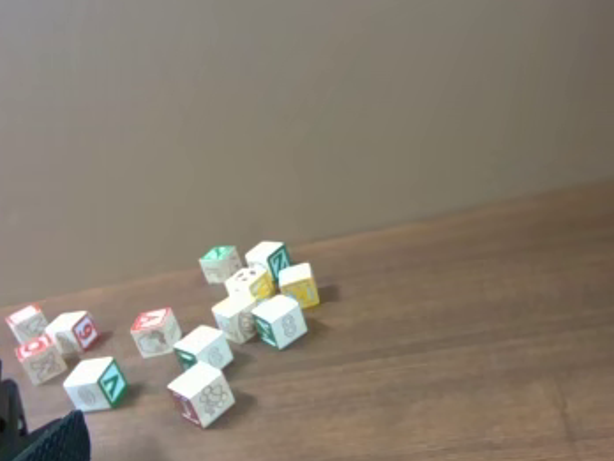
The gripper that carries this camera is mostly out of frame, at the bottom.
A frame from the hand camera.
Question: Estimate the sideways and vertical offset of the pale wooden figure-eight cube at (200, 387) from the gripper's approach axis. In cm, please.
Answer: You'd move 11.6 cm left and 18.8 cm down.

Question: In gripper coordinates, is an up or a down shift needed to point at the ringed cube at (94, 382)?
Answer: It's down in the gripper's frame.

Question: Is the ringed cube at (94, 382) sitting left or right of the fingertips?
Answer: Hmm, left.

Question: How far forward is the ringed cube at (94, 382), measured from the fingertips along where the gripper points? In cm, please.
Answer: Roughly 27.8 cm.

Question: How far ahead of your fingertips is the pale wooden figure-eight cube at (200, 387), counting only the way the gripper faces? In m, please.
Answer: Roughly 0.244 m.

